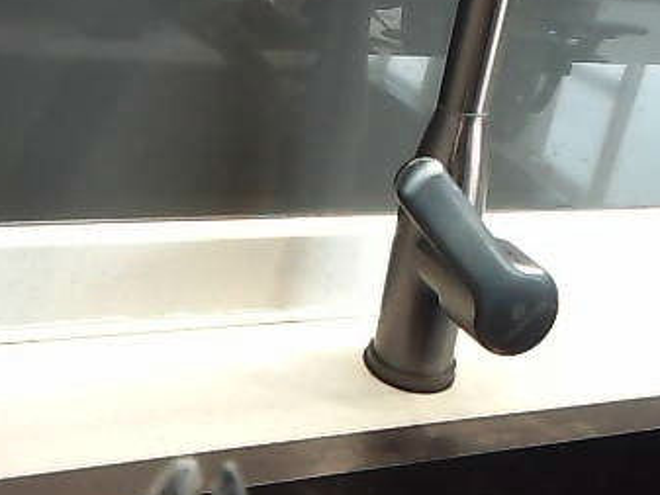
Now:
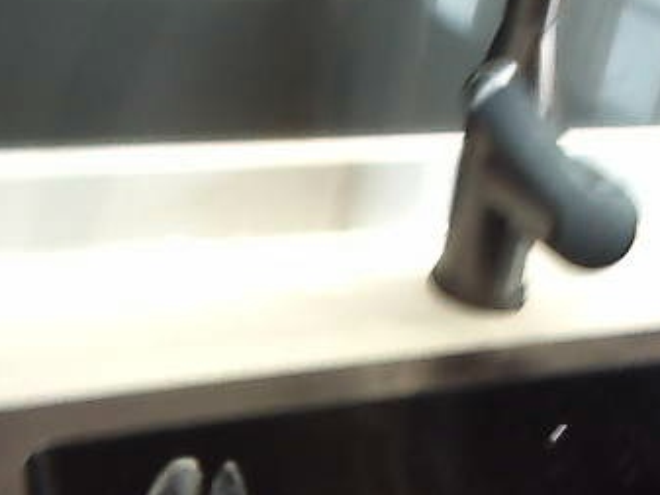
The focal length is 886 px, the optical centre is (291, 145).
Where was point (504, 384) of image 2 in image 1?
[433, 461]
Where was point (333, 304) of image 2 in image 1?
[271, 379]
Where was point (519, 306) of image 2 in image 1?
[449, 384]
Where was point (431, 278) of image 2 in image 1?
[365, 356]
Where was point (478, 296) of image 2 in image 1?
[410, 374]
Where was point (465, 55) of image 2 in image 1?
[402, 137]
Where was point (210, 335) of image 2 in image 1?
[148, 411]
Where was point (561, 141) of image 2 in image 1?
[485, 226]
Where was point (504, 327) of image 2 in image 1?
[432, 405]
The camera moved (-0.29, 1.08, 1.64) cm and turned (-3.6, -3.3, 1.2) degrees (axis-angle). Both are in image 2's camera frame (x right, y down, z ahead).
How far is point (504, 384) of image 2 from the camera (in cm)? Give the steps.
In image 1: (433, 461)
Lens distortion: small
Corrected for the turn = (433, 461) rotated by (3.6, 3.3, -1.2) degrees = (488, 399)
Disparity in x = 488 - 504 = -16 px
Pixels from centre = 488 - 291 = 197 px
Depth = (focal length × move right - pixels from centre × move ahead) / disparity = (886 × (-0.29) - 197 × 1.64) / (-16) = (-256.94 - 323.08) / (-16) = -580.02 / (-16) = 36.3 cm
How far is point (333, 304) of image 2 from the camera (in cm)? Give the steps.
In image 1: (271, 379)
Lens distortion: small
Corrected for the turn = (271, 379) rotated by (3.6, 3.3, -1.2) degrees = (326, 320)
Disparity in y = 320 - 304 = 16 px
Pixels from centre = 320 - 145 = 175 px
Depth = (focal length × move down - pixels from centre × move ahead) / disparity = (886 × 1.08 - 175 × 1.64) / 16 = (956.88 - 287) / 16 = 669.88 / 16 = 41.9 cm
